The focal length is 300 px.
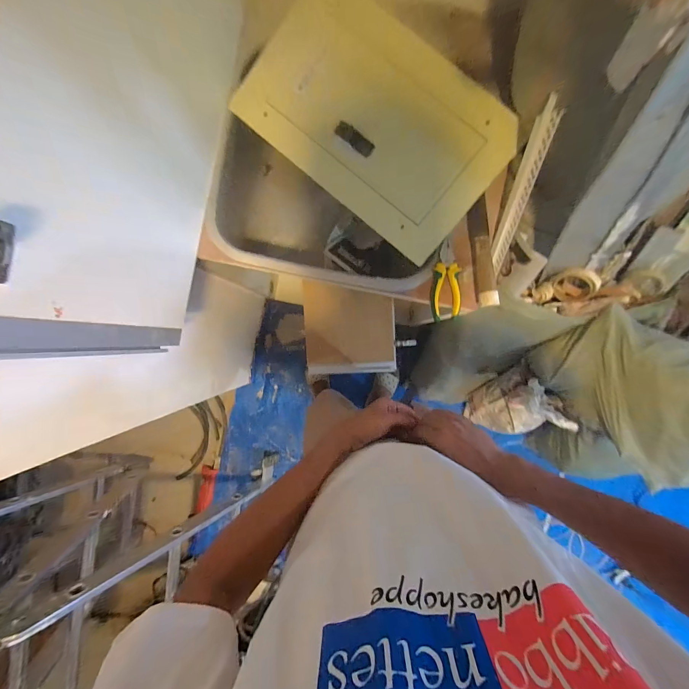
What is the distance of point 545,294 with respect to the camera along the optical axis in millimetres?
722

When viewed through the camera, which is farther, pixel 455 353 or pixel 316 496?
pixel 455 353

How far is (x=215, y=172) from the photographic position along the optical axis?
604 millimetres

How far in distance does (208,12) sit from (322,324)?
0.79m

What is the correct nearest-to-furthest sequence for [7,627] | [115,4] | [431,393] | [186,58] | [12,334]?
1. [12,334]
2. [115,4]
3. [186,58]
4. [7,627]
5. [431,393]

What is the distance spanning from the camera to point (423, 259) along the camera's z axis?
0.58m

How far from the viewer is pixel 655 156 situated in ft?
1.23

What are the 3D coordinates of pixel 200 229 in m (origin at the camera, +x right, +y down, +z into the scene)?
(-0.283, -0.226, 0.594)

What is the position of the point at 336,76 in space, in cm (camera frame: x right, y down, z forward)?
(-1.5, -50.1, 56.5)

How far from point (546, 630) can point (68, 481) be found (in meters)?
2.32

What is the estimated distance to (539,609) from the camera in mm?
212

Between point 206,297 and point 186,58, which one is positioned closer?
point 186,58

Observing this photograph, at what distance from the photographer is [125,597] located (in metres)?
1.46

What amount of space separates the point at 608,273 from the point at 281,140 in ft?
2.62

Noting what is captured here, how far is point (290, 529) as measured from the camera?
38.6 cm

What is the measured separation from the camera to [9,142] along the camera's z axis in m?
0.31

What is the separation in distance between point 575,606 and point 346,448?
0.29 m

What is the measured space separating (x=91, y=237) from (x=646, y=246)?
3.730 feet

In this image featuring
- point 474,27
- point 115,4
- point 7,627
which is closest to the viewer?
point 115,4

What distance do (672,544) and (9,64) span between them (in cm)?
85.1

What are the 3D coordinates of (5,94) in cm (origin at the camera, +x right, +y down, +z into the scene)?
(-33.5, -24.7, 29.9)

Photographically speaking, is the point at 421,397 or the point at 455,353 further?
the point at 421,397

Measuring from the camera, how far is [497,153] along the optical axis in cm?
54.0
